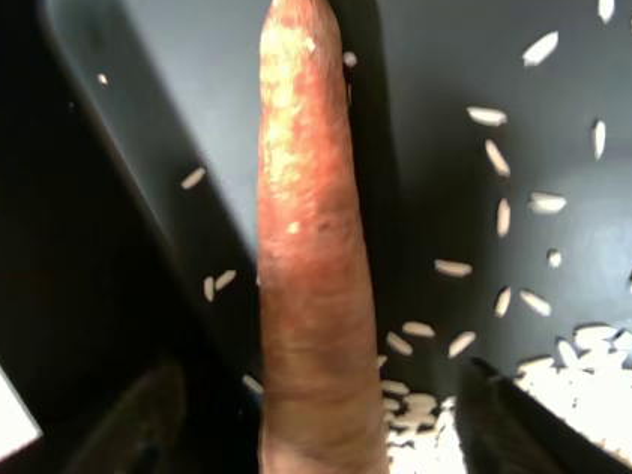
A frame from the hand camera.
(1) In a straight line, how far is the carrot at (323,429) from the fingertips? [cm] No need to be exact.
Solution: It measures 1 cm.
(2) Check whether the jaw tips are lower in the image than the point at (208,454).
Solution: No.
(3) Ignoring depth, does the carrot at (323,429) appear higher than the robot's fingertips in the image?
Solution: No.
